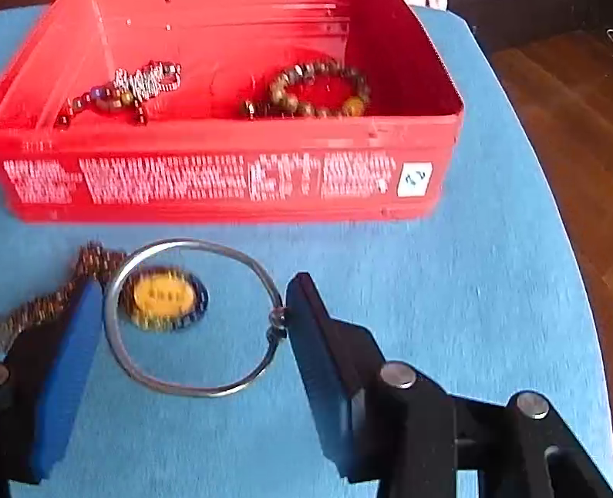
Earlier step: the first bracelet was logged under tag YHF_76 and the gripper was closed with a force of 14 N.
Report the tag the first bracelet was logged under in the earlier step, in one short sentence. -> The first bracelet was logged under tag YHF_76.
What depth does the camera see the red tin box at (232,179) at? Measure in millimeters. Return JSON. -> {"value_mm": 223}
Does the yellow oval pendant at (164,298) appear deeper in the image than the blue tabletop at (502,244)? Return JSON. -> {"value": false}
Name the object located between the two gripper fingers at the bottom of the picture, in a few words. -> a thin silver metal bangle
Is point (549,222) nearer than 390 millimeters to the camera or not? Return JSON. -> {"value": true}
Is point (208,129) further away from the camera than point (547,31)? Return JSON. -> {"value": false}
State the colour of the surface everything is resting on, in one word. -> Blue
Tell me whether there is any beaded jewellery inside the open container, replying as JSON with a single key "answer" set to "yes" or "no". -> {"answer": "yes"}
